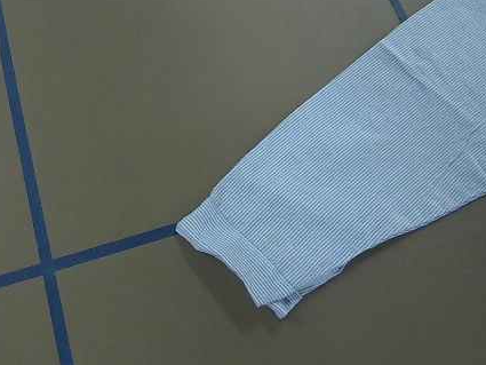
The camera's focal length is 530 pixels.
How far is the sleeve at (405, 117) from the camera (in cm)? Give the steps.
Real size ≈ 16.9 cm
Edge pixels: (362, 55), (465, 203)
Size in the image = √((465 − 362)² + (203 − 55)²) = 180 px
Depth = focal length × real size / size in the image = 530 × 16.9 / 180 = 49.8 cm
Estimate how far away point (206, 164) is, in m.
0.485
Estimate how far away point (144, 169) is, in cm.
47.9
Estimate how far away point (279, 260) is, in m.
0.448
